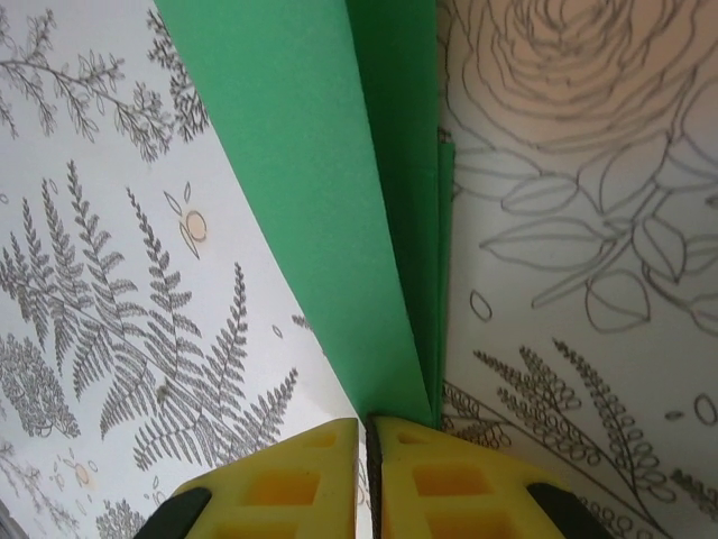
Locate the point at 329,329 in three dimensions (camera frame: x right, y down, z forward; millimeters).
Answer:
(-7, 12, 88)

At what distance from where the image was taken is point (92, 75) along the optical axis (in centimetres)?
11.7

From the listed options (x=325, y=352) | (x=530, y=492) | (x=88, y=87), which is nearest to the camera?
(x=530, y=492)

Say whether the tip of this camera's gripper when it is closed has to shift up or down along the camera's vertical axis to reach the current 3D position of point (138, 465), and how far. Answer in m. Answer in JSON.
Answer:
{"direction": "down", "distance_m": 0.035}

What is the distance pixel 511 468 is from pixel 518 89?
58mm

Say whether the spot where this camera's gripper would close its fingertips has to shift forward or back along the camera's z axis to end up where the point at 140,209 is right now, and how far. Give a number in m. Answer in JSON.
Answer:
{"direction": "forward", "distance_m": 0.026}

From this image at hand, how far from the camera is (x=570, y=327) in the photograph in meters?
0.069

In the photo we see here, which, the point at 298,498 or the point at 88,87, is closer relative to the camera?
the point at 298,498

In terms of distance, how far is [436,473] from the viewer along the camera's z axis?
0.233ft

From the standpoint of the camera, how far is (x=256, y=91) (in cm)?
7.7

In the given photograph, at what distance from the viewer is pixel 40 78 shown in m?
0.130

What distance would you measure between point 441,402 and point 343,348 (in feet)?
0.071

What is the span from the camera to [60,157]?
0.134 m

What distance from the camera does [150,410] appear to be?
141 mm

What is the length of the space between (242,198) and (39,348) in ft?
0.453

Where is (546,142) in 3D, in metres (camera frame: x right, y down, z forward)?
(0.027, -0.019, 0.065)

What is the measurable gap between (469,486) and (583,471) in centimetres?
2.0

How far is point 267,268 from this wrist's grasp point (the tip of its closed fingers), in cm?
4.3

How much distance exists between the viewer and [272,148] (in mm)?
80

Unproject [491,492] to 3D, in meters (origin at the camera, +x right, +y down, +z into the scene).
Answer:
(0.019, 0.033, 0.064)

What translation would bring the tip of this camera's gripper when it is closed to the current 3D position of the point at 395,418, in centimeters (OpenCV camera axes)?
(0.5, -0.6, -0.7)

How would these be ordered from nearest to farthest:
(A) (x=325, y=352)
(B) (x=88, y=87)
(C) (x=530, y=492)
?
(C) (x=530, y=492) < (A) (x=325, y=352) < (B) (x=88, y=87)

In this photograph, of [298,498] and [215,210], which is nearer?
[298,498]

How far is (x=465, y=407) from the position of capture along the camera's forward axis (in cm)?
8.2

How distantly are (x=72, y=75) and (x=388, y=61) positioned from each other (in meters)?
0.103

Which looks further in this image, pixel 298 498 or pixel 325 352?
pixel 325 352
